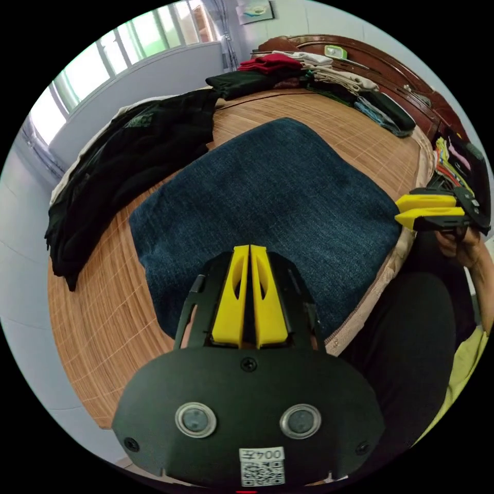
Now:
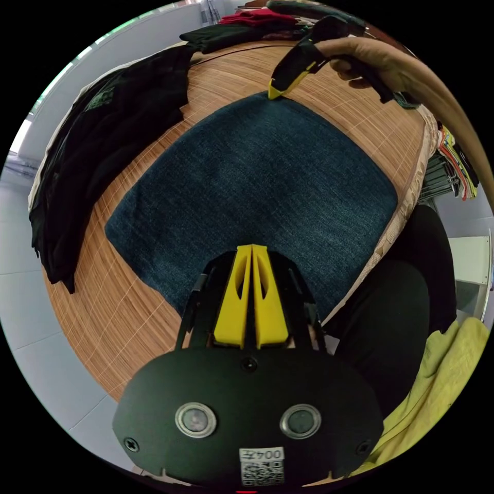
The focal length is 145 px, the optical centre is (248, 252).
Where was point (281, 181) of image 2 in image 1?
[283, 200]
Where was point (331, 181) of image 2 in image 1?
[330, 204]
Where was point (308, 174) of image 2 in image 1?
[308, 196]
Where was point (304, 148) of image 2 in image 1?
[306, 176]
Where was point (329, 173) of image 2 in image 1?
[328, 197]
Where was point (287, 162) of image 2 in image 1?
[290, 185]
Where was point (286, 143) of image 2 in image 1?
[290, 170]
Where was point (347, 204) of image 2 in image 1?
[345, 224]
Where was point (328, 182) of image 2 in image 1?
[326, 205]
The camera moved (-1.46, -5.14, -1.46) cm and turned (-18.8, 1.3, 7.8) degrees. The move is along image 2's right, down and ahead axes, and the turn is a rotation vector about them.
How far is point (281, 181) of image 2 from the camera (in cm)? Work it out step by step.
In image 1: (283, 200)
Lens distortion: too large to triangulate
Estimated depth: about 19.4 cm
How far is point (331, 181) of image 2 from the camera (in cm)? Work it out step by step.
In image 1: (330, 204)
Lens distortion: too large to triangulate
Estimated depth: about 19.0 cm
